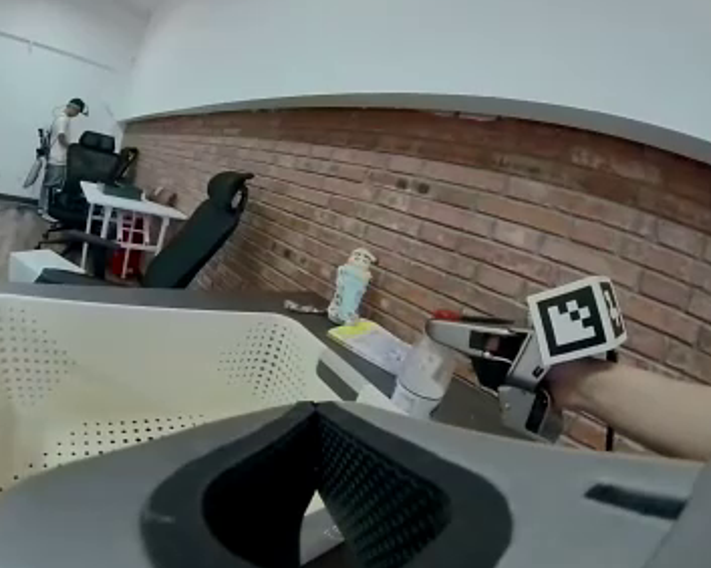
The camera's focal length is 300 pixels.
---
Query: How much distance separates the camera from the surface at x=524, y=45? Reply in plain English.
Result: 22.1 inches or so.
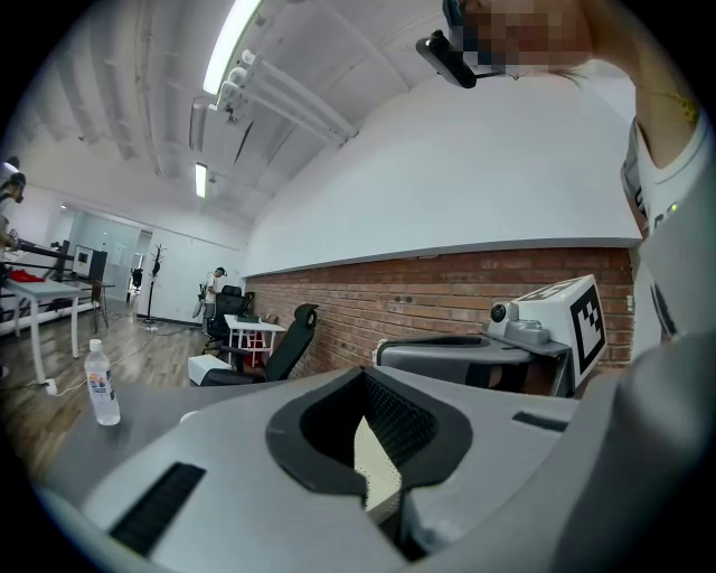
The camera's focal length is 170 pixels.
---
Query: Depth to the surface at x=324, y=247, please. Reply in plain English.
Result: I'd say 51.6 inches.
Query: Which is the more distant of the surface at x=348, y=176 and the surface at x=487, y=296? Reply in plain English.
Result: The surface at x=348, y=176, it's more distant.
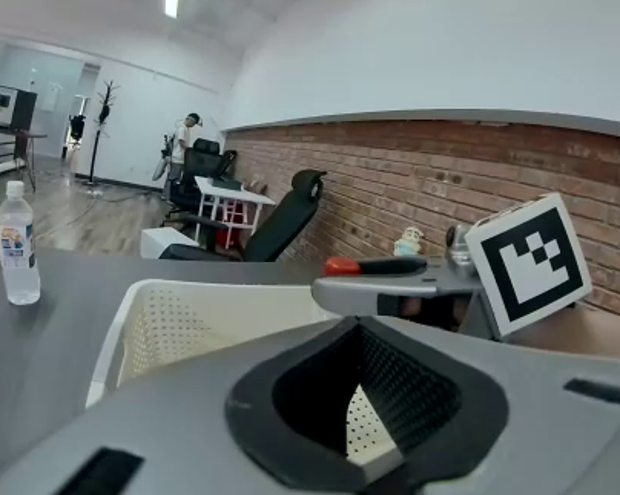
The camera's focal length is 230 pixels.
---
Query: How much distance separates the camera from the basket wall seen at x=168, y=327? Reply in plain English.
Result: 12.0 inches, roughly.
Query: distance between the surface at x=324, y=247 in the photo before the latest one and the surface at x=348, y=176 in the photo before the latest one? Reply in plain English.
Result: About 26.2 inches, straight-line.
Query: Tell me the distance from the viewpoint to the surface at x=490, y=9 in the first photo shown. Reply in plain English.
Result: Roughly 23.3 inches from the viewpoint.
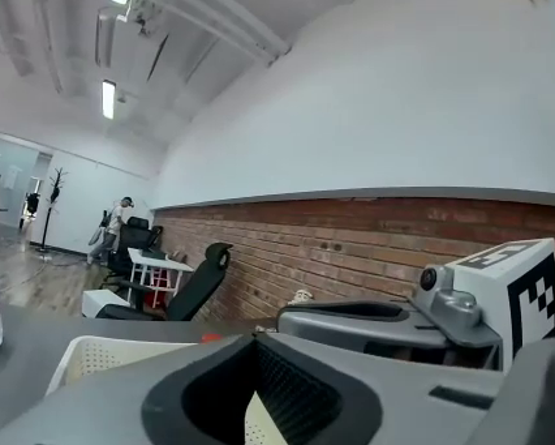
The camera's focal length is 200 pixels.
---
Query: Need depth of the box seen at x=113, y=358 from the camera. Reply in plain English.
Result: Looks like 8.9 inches.
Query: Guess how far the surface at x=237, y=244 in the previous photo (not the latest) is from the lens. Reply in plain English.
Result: Close to 107.8 inches.
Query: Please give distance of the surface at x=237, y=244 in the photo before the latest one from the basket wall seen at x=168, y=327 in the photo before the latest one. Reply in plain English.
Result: Estimated: 99.3 inches.
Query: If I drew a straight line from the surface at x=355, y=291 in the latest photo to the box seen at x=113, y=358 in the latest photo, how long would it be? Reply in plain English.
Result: roughly 32.9 inches
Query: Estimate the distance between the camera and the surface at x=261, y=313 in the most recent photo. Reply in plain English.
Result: Depth: 43.2 inches.
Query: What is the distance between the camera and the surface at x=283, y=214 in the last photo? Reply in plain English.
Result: Its depth is about 47.3 inches.
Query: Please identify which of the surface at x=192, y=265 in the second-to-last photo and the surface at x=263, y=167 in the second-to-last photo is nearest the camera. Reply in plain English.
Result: The surface at x=192, y=265 in the second-to-last photo, it seems.
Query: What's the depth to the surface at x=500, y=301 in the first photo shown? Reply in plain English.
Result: The surface at x=500, y=301 in the first photo shown sits about 29.4 inches away.
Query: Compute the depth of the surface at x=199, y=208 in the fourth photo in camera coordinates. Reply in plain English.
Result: 84.7 inches.
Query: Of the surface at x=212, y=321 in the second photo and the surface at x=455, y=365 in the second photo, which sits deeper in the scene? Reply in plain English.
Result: the surface at x=212, y=321 in the second photo
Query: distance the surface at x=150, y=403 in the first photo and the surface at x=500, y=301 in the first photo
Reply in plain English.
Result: Just about 29.7 inches.
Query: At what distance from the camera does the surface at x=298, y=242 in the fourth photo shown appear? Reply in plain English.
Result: Depth: 42.1 inches.
